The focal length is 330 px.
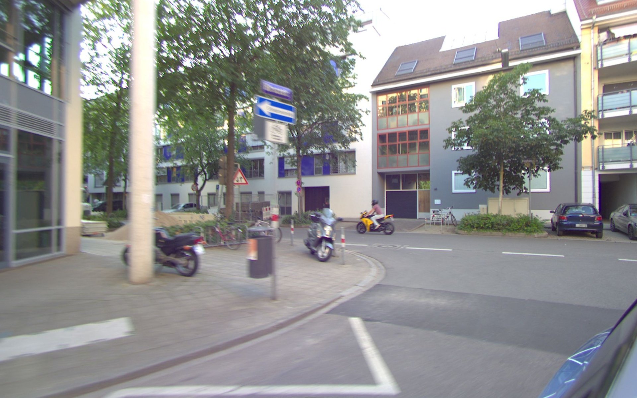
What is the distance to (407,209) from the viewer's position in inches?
1046

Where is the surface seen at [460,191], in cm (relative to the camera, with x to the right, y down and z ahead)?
(1008, -27, 2279)

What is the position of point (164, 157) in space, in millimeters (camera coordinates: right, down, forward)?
(-16873, -4124, 37120)

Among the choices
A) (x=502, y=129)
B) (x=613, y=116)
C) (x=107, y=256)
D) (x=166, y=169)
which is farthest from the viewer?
(x=166, y=169)

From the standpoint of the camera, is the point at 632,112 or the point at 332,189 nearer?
the point at 632,112

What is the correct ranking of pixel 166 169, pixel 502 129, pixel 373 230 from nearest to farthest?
pixel 502 129 → pixel 373 230 → pixel 166 169

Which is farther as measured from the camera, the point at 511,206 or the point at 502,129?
the point at 511,206

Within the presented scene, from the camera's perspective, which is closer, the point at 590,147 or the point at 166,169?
the point at 590,147

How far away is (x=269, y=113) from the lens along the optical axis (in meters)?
5.03

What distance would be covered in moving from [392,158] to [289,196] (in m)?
12.0

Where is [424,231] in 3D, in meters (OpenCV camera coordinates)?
(5.90, 1.87, 17.58)

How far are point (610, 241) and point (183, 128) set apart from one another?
26.5 meters

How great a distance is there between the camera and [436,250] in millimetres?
10106

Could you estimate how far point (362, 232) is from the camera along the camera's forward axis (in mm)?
16796

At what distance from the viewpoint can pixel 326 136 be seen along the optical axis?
79.4 feet

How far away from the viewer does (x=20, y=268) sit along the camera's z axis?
667 cm

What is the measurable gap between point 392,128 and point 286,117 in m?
21.5

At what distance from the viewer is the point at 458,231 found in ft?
55.4

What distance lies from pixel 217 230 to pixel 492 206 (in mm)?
15513

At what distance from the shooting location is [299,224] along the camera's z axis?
21.7 meters

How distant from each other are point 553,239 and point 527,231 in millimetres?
2738

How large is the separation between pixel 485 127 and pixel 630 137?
12.8 metres

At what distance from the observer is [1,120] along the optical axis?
696 centimetres
